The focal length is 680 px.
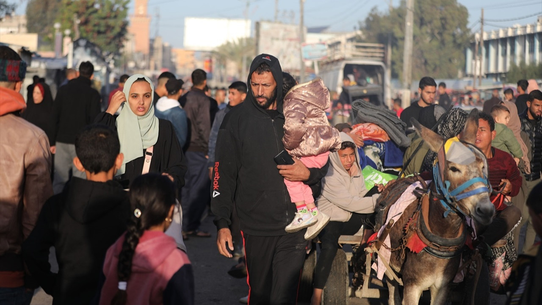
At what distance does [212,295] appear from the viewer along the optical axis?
7102 mm

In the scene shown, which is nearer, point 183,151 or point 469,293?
point 469,293

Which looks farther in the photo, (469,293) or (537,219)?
(469,293)

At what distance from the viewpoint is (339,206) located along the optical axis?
6234 millimetres

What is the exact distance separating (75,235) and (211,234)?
293 inches

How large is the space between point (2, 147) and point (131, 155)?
1.30 m

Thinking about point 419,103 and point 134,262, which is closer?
point 134,262

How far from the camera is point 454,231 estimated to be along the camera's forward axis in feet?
15.9

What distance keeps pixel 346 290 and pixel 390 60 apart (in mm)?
69204

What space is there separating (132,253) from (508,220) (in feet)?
13.1

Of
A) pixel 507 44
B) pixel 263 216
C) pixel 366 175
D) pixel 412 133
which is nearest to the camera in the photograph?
pixel 263 216

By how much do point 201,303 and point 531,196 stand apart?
446cm

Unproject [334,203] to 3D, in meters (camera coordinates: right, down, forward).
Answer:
(0.59, 0.48, 6.27)

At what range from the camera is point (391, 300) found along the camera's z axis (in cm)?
584

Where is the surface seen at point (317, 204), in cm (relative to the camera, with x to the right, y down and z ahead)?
(43, 48, 623)

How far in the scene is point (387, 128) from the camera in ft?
24.6

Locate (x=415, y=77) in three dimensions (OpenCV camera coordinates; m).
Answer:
(15.55, -8.08, 72.81)

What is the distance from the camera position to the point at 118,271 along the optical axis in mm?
3041

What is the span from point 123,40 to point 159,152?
195 ft

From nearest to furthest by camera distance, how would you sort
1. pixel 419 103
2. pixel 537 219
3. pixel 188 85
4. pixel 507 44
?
pixel 537 219
pixel 419 103
pixel 188 85
pixel 507 44

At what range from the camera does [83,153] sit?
11.3 ft

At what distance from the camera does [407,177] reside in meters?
6.30

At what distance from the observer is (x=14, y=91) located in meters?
3.94
